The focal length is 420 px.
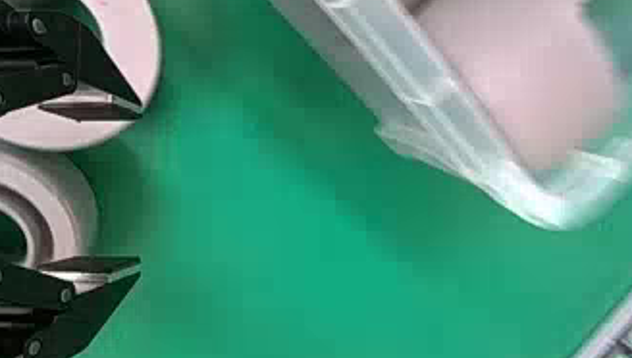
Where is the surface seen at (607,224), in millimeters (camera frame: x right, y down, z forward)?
(285, 44, 403)

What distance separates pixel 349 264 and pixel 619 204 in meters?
0.282

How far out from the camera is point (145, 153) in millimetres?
263

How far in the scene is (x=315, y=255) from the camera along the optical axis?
316mm

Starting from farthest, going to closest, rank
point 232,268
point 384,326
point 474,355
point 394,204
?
point 474,355 > point 384,326 > point 394,204 > point 232,268

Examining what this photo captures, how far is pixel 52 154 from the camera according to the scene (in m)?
0.223

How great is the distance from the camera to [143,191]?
0.268 meters

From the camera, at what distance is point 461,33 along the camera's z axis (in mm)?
166

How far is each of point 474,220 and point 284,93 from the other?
196 mm

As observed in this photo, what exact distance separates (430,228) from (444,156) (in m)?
0.132

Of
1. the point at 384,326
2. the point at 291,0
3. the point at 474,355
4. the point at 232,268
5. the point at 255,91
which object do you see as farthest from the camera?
the point at 474,355

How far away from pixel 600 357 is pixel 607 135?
327 millimetres

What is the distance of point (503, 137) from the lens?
6.70 inches

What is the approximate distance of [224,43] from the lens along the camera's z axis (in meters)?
0.261

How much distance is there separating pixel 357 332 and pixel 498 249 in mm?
145

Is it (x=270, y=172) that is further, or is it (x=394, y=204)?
(x=394, y=204)

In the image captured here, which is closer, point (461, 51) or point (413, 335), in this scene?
point (461, 51)

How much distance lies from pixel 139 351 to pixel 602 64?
0.318m

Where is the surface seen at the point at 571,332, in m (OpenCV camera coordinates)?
(0.267, 0.160, 0.428)

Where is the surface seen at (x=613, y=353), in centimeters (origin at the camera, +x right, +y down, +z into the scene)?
(30.0, 17.6, 41.2)

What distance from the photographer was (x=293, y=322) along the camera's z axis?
325mm

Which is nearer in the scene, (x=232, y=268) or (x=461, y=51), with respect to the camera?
(x=461, y=51)

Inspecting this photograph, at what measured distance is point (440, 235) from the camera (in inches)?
13.62
